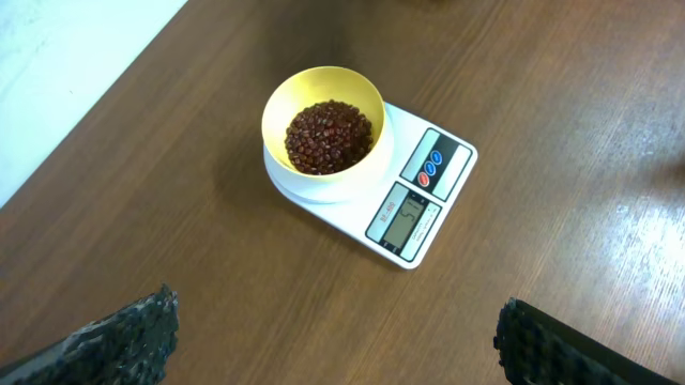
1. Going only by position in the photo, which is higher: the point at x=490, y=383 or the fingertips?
The fingertips are higher in the photo.
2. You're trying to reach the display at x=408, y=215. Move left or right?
I'm going with right.
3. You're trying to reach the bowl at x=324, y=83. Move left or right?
I'm going with left.
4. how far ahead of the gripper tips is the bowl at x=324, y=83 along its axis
302 mm from the fingertips.
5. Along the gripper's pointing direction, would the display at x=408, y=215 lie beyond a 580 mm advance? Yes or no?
no
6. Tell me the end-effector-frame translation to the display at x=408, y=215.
You'd move 67 mm to the right, 107 mm down and 243 mm forward.
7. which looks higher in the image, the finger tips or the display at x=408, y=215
In the image, the display at x=408, y=215 appears higher than the finger tips.
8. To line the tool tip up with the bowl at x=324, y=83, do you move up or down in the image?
Up in the wrist-cam view.
